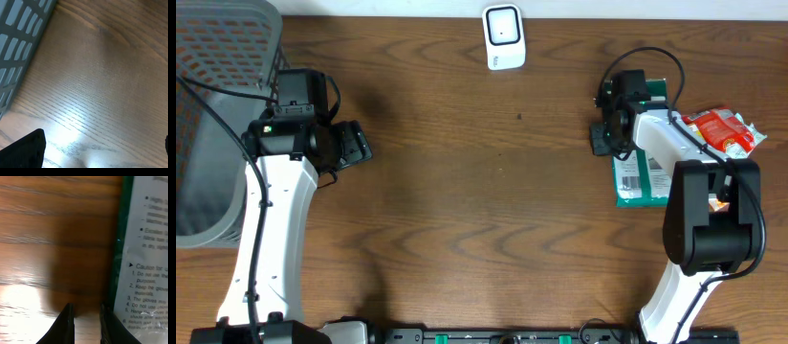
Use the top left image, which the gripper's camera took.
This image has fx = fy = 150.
**Which is closer to the camera if you compare the point at (27, 155) and the point at (25, 117)?**
the point at (27, 155)

**Estimate the distance from the camera to the point at (53, 125). Round it.**
28 cm

**What distance separates the point at (60, 16) from the camera? Round it.**
26 cm

